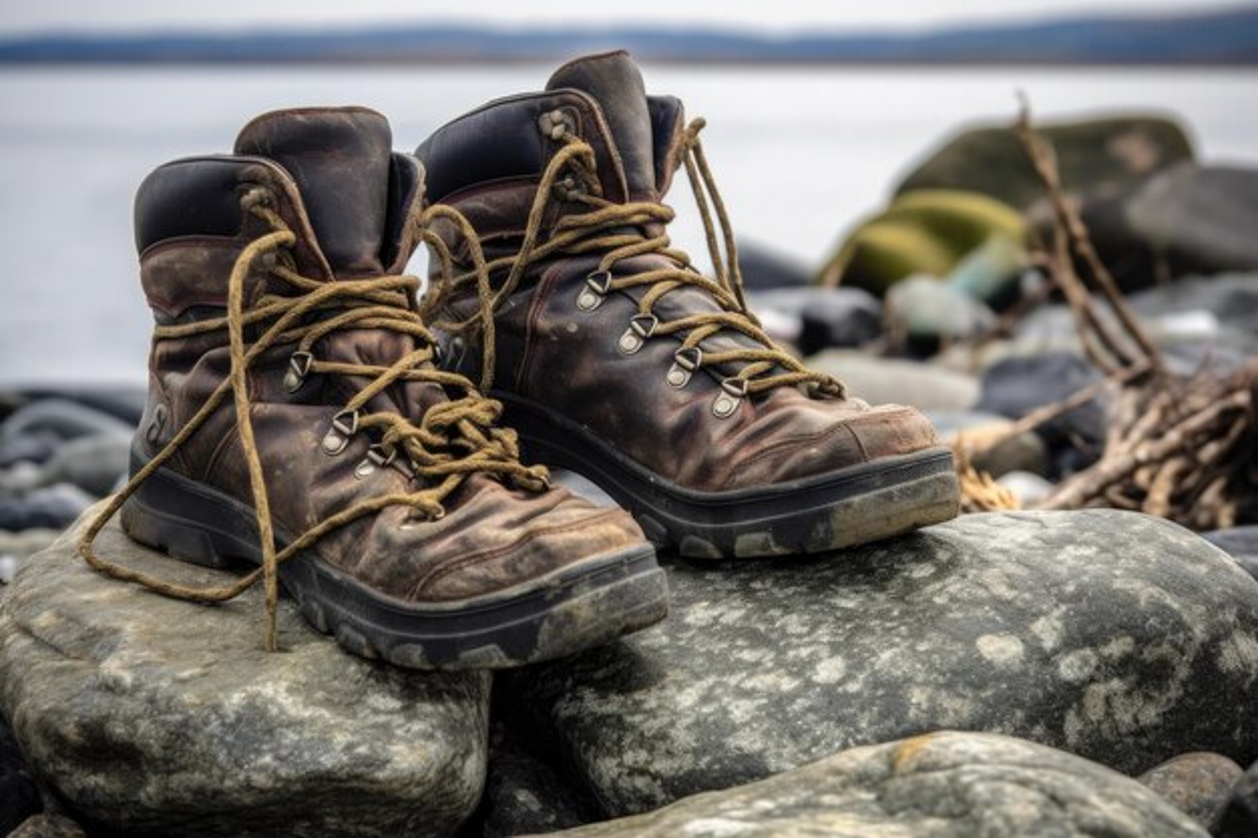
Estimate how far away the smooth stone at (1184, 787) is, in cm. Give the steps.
Edges: (1147, 771), (1219, 823)
True span: about 12.7 cm
Span in pixels = sqrt((1219 - 1147)^2 + (823 - 771)^2) = 89 px
Focal length: about 1620 px
Distance from the camera = focal length * true span / span in pixels = 1620 * 12.7 / 89 = 231.2 cm
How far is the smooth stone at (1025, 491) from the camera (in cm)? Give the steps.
Edges: (996, 479), (1054, 487)
True span: about 18.5 cm
Span in pixels = sqrt((1054 - 996)^2 + (487 - 479)^2) = 59 px
Distance from the camera = focal length * true span / span in pixels = 1620 * 18.5 / 59 = 508.0 cm
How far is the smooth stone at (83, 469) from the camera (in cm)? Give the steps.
Edges: (45, 465), (128, 465)
True span: about 30.3 cm
Span in pixels = 128 - 45 = 83 px
Distance from the camera = focal length * true span / span in pixels = 1620 * 30.3 / 83 = 591.4 cm
